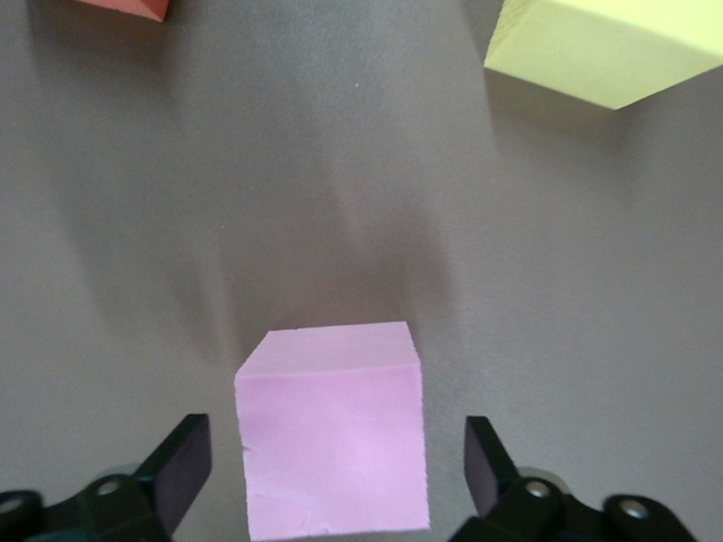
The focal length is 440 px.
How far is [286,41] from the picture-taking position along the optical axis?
0.18 m

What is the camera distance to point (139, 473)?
0.380ft

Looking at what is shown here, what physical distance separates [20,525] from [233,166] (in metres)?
0.14

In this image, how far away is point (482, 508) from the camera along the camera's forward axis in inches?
4.89

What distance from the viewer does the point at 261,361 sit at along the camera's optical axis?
14.9 cm

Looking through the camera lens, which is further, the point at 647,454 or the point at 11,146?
the point at 647,454

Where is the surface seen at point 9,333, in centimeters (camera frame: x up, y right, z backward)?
(-2.6, -16.2, -19.8)

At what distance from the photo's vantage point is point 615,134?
0.19 meters

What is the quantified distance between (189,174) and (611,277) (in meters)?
0.20

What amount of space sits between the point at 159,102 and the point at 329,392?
145mm

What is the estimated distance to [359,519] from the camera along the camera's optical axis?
13.7 centimetres

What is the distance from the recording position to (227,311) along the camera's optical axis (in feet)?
0.65

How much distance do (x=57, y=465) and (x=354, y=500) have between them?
0.16m

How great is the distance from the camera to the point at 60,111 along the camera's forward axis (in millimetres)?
187

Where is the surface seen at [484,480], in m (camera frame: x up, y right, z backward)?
(-0.059, 0.034, -0.126)

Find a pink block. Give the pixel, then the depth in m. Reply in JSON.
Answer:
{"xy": [333, 435], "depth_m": 0.134}

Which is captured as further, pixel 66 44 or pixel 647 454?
pixel 647 454
